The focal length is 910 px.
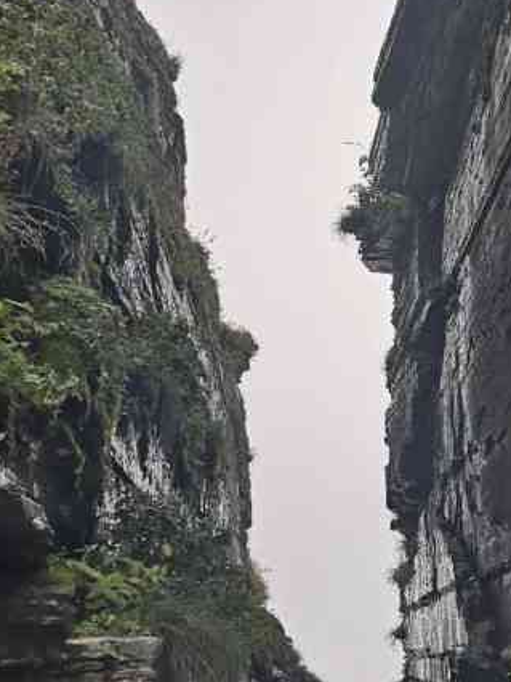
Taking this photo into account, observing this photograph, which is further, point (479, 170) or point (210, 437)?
point (210, 437)

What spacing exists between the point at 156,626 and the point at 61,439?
1.28 m

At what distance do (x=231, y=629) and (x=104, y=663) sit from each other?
3157mm

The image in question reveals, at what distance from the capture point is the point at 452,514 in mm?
9918

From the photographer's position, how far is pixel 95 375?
6196 mm

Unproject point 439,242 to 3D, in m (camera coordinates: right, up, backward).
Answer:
(2.16, 1.15, -10.48)

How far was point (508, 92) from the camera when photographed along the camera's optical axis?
283 inches

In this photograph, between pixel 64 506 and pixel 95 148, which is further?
pixel 95 148

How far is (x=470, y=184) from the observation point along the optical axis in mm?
8751

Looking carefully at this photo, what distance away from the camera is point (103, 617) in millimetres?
5340

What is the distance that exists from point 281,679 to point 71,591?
691cm

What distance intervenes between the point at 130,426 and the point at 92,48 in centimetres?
305

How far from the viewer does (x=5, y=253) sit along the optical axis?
5575 mm

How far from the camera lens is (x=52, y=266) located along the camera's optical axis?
6320mm

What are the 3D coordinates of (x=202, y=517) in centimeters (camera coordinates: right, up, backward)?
(-51, -180, -988)

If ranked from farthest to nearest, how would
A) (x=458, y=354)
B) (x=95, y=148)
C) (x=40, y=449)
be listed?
(x=458, y=354) → (x=95, y=148) → (x=40, y=449)

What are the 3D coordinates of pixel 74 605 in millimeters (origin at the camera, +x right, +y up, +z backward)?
(-943, -1398, -5270)

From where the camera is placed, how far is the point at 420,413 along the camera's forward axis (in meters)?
11.1

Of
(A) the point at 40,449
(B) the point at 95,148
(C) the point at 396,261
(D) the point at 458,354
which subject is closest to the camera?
(A) the point at 40,449

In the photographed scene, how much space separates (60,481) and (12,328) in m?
1.21

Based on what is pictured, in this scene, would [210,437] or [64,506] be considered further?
[210,437]

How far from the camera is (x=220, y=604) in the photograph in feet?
26.9

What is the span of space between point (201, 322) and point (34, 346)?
6.03 metres
